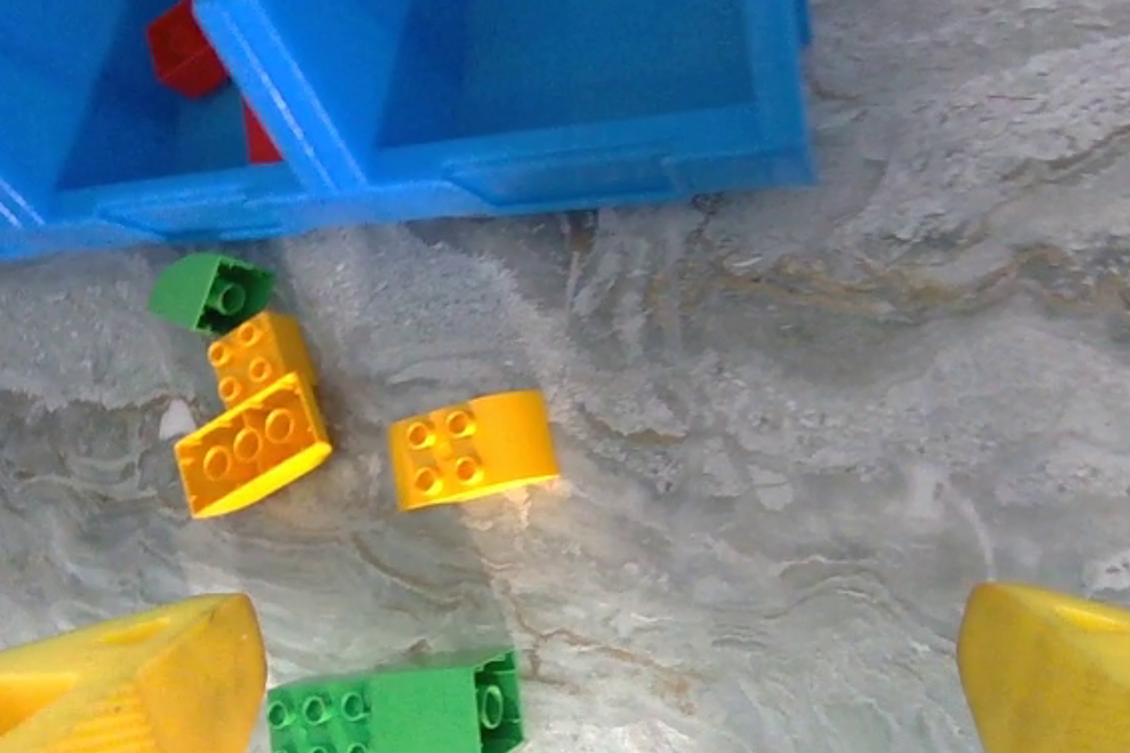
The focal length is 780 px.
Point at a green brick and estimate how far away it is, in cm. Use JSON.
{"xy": [448, 716], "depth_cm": 24.2}
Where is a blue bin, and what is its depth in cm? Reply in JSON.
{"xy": [452, 32], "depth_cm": 30.9}
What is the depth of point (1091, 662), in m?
0.07
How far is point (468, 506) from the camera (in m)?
0.29
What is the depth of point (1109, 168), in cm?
23.6
